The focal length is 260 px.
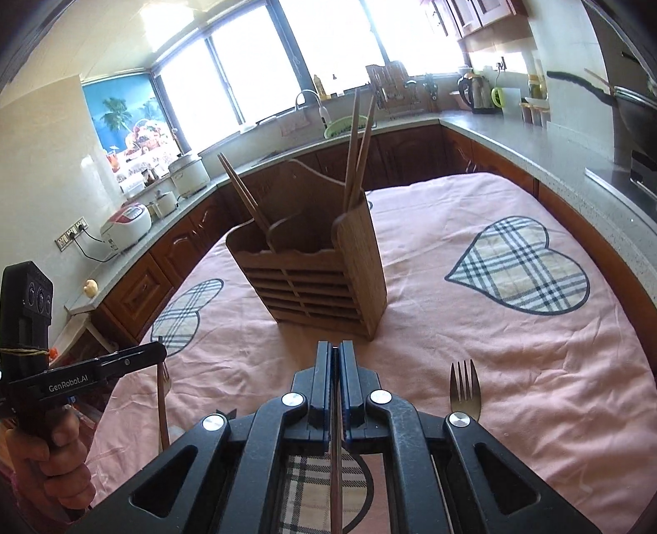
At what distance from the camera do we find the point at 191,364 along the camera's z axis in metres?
0.321

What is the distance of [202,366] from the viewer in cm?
31.3

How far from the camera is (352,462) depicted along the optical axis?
0.167 m

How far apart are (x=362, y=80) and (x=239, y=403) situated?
210.2 centimetres

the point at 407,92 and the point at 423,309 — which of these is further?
the point at 407,92

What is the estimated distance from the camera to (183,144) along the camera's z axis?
2.075 meters

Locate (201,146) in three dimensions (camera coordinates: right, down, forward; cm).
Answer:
(-126.7, -121.7, 213.6)

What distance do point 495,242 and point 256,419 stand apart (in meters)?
0.374

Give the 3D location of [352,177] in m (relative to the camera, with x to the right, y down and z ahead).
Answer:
(0.022, -0.083, 0.227)

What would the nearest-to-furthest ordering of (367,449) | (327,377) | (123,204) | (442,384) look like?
(367,449) → (327,377) → (442,384) → (123,204)

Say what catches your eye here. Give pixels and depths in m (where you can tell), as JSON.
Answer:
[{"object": "rice cooker", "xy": [126, 227], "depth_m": 1.043}, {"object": "thin dark chopstick", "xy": [335, 433]}]

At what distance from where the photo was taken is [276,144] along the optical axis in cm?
188.5

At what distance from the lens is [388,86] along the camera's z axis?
135.2cm

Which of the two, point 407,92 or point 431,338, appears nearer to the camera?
point 431,338

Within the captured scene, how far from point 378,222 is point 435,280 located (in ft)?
0.640

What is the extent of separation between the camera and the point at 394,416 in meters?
0.064

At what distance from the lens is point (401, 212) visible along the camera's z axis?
18.75 inches

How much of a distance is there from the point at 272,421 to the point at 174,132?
281.9 centimetres
